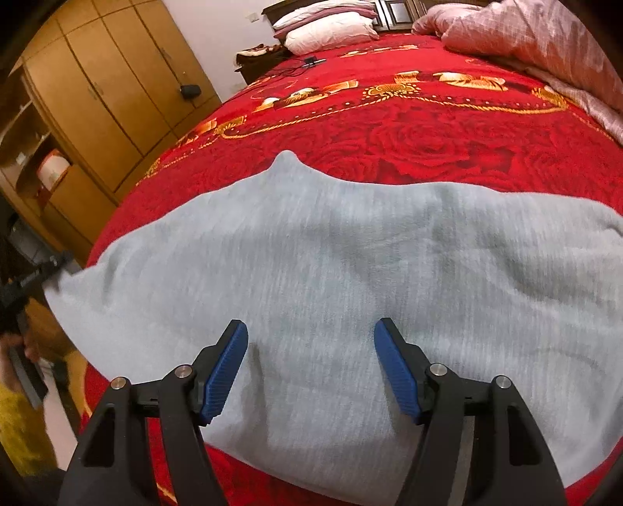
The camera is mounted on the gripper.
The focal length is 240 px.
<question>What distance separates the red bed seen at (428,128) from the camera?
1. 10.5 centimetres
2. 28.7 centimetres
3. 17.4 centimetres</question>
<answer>3</answer>
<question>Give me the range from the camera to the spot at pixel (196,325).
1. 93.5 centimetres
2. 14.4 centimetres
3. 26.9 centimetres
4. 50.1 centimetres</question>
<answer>2</answer>
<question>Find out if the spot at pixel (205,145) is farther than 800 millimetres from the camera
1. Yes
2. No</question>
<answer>2</answer>
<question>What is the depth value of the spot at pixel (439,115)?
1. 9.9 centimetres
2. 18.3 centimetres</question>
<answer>2</answer>
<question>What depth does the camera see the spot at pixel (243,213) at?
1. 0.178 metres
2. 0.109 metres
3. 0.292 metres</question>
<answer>1</answer>
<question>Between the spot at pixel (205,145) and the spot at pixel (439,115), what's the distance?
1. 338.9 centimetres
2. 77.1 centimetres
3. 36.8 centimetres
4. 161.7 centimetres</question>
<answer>3</answer>
